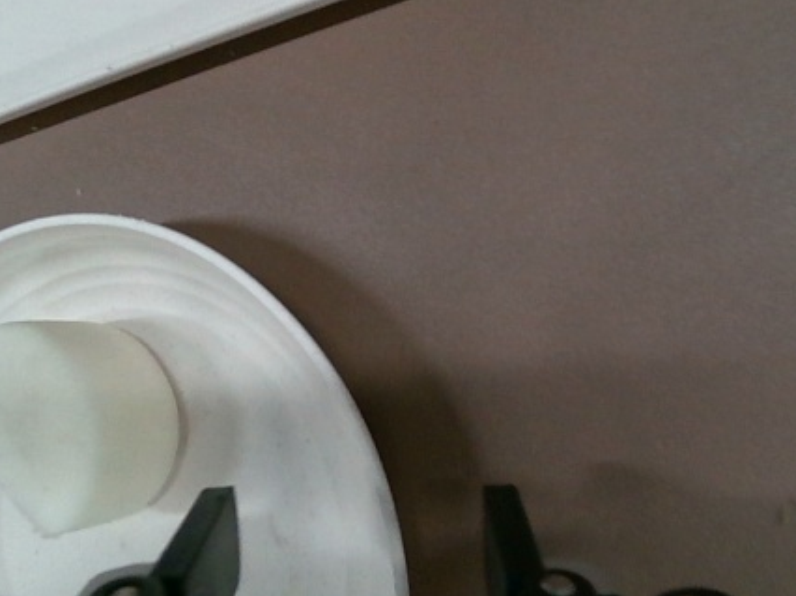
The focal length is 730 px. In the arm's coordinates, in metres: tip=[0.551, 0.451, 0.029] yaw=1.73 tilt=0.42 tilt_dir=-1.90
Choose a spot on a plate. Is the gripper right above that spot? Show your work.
Plate: pixel (309, 425)
Spot straight below the gripper: (376, 508)
Gap right in the picture ≈ -0.021 m
Gap up in the picture ≈ 0.018 m
Picture right, in the arm's axes = (cos(yaw), sin(yaw)) = (cos(1.73), sin(1.73)) = (-0.159, 0.987)
Picture up, in the arm's axes = (-sin(yaw), cos(yaw)) = (-0.987, -0.159)
Move = gap right × picture right + gap up × picture up = -0.021 × (-0.159, 0.987) + 0.018 × (-0.987, -0.159) = (-0.014, -0.024) m
Target = tip + move = (0.551, 0.451) + (-0.014, -0.024) = (0.537, 0.427) m
Distance to move = √((-0.014)² + (-0.024)²) = 0.028 m
Lined up (within 0.02 m)? 0.028 ≥ 0.02, so no
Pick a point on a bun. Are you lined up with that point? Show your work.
Bun: pixel (66, 411)
Spot straight below the gripper: (376, 508)
Gap right in the picture ≈ -0.068 m
Gap up in the picture ≈ 0.024 m
Picture right, in the arm's axes = (cos(yaw), sin(yaw)) = (cos(1.73), sin(1.73)) = (-0.159, 0.987)
Picture up, in the arm's axes = (-sin(yaw), cos(yaw)) = (-0.987, -0.159)
Move = gap right × picture right + gap up × picture up = -0.068 × (-0.159, 0.987) + 0.024 × (-0.987, -0.159) = (-0.013, -0.071) m
Target = tip + move = (0.551, 0.451) + (-0.013, -0.071) = (0.538, 0.380) m
Distance to move = √((-0.013)² + (-0.071)²) = 0.072 m
Lined up (within 0.02 m)? 0.072 ≥ 0.02, so no
